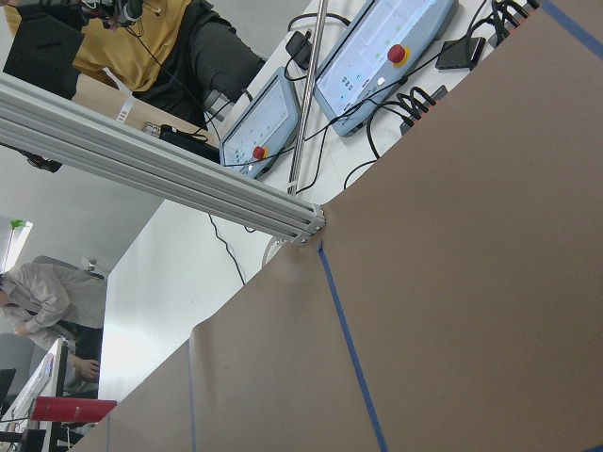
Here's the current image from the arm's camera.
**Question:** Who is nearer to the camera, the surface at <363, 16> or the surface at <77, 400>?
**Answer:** the surface at <363, 16>

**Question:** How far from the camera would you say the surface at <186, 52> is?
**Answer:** 4.9 ft

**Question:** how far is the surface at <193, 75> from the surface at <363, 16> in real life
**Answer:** 2.8 ft

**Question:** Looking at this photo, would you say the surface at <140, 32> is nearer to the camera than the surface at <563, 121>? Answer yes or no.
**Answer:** no

